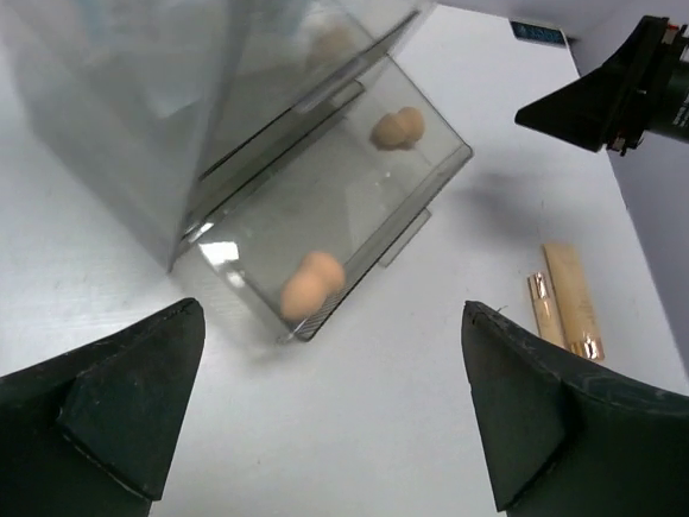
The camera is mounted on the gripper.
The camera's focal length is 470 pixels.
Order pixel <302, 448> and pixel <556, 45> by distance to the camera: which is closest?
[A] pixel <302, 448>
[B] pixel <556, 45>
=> [A]
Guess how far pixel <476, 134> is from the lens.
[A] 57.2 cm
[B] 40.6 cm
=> [A]
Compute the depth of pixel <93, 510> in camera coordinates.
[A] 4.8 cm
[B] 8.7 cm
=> [B]
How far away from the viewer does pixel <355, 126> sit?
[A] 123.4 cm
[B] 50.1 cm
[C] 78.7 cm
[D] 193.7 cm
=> [B]
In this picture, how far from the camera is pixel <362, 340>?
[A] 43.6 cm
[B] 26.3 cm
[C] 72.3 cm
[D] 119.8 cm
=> [A]
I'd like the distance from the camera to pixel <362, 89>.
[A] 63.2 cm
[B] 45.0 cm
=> [B]
